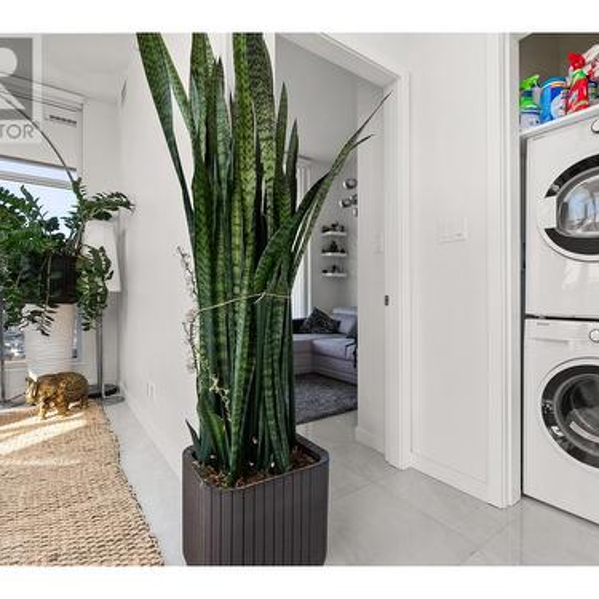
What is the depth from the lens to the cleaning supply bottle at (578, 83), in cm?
147.6
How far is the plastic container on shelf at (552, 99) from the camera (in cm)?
154.9
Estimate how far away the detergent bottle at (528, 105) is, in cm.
160.5
